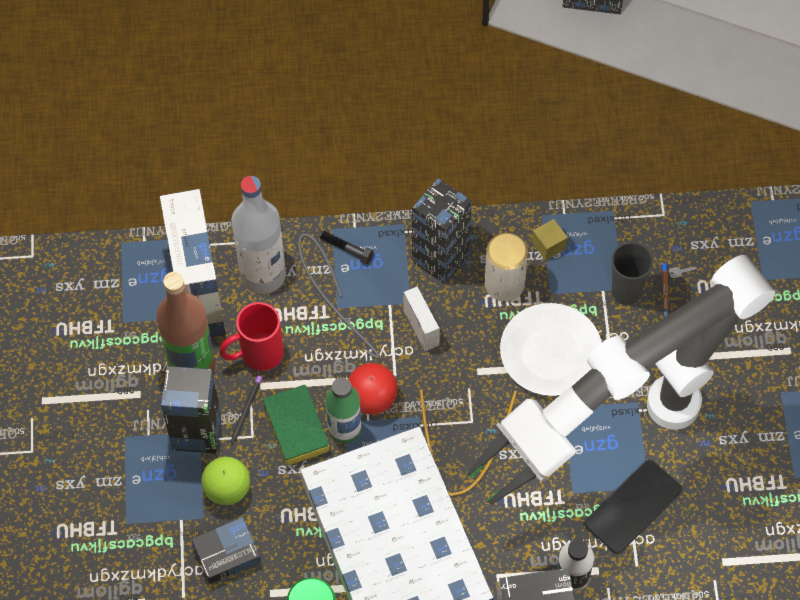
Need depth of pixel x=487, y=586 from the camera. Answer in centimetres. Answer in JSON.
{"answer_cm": 341}
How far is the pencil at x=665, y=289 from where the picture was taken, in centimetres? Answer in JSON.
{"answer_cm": 369}
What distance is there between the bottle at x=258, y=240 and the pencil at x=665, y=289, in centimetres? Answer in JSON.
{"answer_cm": 68}
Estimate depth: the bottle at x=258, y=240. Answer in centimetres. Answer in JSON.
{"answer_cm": 353}
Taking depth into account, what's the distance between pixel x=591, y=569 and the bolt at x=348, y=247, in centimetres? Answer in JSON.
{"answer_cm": 69}
